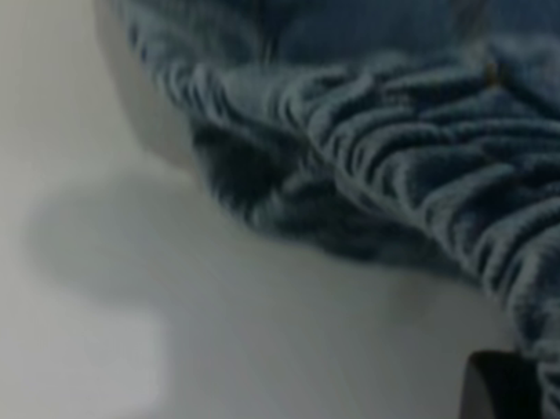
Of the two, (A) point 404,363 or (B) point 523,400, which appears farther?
(A) point 404,363

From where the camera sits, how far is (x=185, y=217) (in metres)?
0.222

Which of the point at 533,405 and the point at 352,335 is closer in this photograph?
the point at 533,405

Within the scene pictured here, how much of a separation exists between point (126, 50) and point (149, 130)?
0.022 m

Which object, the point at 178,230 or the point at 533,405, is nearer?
the point at 533,405

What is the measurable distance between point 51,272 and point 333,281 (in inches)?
2.91

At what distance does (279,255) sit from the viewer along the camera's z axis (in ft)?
0.731

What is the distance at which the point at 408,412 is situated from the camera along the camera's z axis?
0.224 metres

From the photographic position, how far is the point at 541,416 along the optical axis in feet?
0.353

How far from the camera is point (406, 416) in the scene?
224 mm

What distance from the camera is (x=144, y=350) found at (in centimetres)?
21.8

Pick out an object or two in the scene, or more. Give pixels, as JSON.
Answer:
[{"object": "waistband", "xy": [458, 164]}]

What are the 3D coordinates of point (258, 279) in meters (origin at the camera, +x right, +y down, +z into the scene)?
(-0.006, 0.018, 0.222)

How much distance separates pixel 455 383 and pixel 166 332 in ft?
0.255

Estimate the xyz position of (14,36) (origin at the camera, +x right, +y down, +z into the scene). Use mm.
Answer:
(-70, -46, 222)

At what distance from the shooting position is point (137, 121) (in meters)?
0.223

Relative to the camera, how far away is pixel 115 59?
8.81 inches

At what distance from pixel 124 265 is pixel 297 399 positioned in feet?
0.188
